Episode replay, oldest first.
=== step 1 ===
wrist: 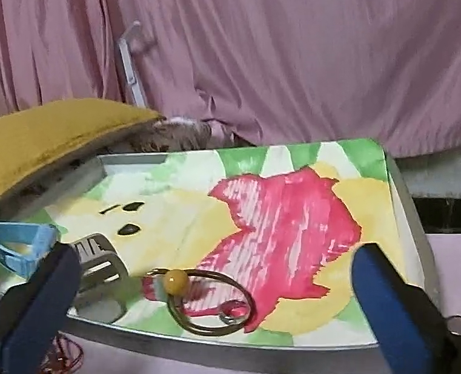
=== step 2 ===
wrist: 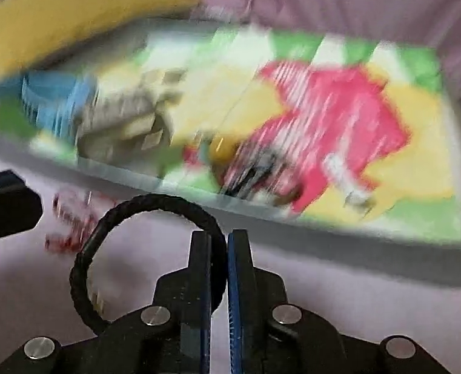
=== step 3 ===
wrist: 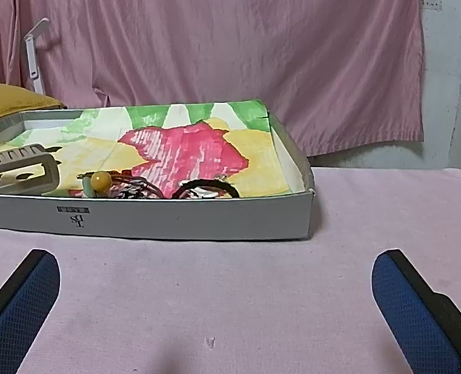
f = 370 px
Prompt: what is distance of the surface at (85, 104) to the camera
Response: About 1.40 m.

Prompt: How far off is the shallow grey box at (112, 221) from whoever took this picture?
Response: About 0.24 m.

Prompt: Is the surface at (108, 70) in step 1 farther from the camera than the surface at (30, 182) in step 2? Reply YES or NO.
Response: YES.

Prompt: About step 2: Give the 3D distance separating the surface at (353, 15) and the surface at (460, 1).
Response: About 0.39 m.

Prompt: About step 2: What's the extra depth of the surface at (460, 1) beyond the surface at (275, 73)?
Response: About 0.55 m.

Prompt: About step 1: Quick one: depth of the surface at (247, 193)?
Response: About 0.38 m.

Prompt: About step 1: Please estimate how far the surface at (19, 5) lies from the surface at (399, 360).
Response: About 1.99 m.

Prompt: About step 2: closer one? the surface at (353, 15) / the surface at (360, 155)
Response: The surface at (360, 155).

